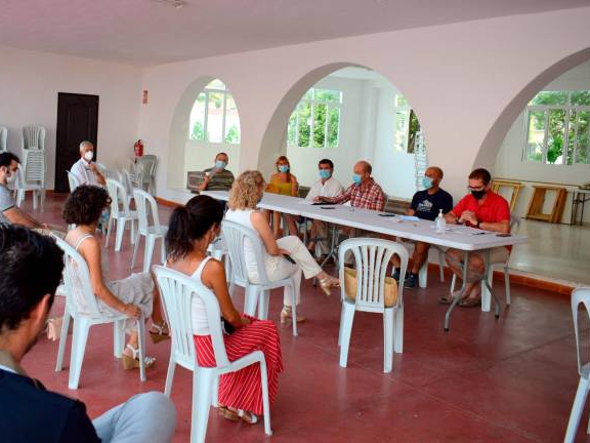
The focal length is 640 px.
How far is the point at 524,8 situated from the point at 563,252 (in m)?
4.22

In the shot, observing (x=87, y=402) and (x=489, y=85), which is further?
(x=489, y=85)

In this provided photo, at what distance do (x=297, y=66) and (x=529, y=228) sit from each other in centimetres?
566

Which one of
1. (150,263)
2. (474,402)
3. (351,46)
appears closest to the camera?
(474,402)

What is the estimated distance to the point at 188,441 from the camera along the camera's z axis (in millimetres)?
2856

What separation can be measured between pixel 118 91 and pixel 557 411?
11.2m

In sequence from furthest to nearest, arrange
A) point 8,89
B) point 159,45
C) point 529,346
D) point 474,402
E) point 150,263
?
point 8,89 > point 159,45 > point 150,263 > point 529,346 > point 474,402

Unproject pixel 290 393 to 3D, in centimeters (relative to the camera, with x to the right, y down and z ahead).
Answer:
(-3, 94, 353)

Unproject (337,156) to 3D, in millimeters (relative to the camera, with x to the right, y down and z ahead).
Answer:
(1080, -1662, 16505)

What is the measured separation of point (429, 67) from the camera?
7.10 metres

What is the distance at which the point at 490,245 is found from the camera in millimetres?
4905

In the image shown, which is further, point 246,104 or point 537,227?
point 537,227

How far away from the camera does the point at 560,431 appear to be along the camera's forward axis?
10.9ft

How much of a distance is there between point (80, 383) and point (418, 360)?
6.98ft

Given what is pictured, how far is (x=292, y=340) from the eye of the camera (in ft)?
14.5

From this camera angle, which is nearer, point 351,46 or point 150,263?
point 150,263

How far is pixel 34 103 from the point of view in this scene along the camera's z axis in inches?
471

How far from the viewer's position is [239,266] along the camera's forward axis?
14.5 feet

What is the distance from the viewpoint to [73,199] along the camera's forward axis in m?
3.34

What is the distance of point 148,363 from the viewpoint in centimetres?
370

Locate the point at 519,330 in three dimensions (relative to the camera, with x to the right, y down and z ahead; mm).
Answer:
(1749, 850, 5102)

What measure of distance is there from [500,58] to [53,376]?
511 centimetres

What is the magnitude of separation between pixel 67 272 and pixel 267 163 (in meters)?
6.51
